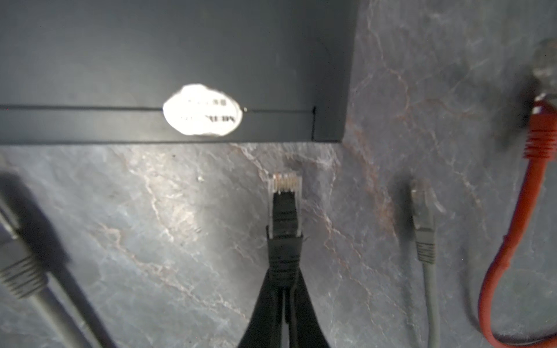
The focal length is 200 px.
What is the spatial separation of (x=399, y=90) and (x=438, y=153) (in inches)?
1.59

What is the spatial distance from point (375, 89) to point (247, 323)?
0.439 feet

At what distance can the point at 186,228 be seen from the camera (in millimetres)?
89

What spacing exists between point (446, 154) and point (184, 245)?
5.43 inches

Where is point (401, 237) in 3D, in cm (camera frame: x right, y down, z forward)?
(6.9, 3.8, 11.4)

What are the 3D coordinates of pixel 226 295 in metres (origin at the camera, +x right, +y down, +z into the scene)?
(-0.029, 0.064, 0.104)

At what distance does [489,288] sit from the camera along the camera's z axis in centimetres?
12.7

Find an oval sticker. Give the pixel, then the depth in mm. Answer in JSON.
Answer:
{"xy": [202, 109], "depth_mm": 55}

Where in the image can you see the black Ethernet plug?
(286, 195)

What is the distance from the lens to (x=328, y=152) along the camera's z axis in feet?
0.296

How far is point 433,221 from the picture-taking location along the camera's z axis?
9.7 cm

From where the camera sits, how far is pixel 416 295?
5.18 inches

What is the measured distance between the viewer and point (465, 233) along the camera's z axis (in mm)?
122

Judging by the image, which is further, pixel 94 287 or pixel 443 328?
pixel 443 328

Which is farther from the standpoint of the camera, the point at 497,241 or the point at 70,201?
the point at 497,241

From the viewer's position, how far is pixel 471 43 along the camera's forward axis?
87 mm

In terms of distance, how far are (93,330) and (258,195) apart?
10.4 cm

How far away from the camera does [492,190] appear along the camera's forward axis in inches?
4.54

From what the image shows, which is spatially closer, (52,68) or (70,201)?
(52,68)
